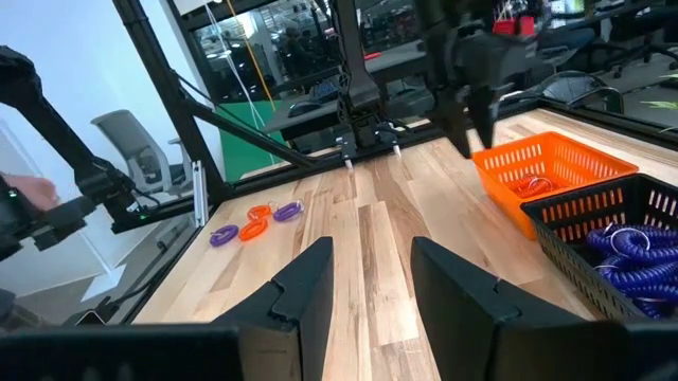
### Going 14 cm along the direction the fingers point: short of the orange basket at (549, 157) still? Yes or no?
Yes.

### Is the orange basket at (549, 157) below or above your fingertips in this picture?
In the picture, the orange basket at (549, 157) is above the fingertips.

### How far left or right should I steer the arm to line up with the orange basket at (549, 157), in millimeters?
256 mm to the right or so.

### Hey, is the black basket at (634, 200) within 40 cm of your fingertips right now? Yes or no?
Yes.

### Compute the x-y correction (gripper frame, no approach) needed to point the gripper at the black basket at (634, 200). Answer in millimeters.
It's 253 mm to the right and 61 mm down in the gripper's frame.

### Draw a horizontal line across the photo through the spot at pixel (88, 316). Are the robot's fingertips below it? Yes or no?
No.

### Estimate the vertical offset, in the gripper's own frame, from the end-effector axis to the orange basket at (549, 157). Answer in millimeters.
The gripper should go 59 mm down.

